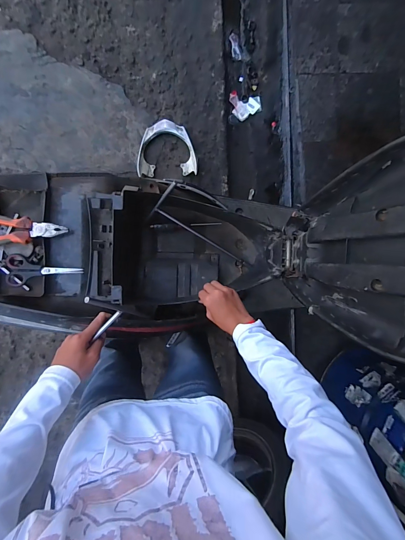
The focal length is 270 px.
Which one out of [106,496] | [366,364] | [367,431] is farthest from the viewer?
[366,364]

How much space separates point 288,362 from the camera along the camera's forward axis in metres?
0.445

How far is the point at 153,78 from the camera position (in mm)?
1215

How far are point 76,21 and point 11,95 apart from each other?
1.416 feet

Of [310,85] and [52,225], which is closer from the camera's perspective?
[52,225]

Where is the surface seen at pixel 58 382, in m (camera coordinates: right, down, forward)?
(-0.232, 0.181, 0.442)

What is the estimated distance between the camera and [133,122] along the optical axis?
122.0 centimetres

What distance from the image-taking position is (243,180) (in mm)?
1299

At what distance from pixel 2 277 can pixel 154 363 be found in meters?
0.866

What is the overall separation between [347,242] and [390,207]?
0.286 ft

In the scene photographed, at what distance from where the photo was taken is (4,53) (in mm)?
1154

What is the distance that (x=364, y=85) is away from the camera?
49.45 inches

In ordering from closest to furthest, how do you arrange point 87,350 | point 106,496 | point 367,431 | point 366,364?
point 106,496 → point 87,350 → point 367,431 → point 366,364

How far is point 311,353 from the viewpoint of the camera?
4.181 feet

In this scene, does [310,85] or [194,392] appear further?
[310,85]

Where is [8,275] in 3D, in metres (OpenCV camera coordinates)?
(-0.371, 0.011, 0.523)

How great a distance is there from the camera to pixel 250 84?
1.256 metres

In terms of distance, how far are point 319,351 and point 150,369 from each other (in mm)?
789

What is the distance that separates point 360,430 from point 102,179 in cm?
118.8

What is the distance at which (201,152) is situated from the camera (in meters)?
1.253

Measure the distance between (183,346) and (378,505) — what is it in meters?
0.601

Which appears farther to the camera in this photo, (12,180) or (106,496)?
(12,180)

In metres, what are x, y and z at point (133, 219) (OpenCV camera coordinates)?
(-0.160, -0.118, 0.637)
